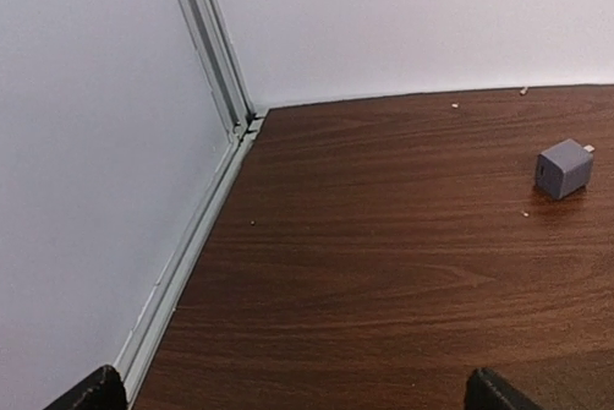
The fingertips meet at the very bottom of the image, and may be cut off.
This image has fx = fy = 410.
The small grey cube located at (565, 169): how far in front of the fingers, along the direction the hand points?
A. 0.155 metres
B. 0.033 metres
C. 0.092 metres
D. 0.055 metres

A.

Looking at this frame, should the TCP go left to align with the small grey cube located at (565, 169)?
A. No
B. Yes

A.

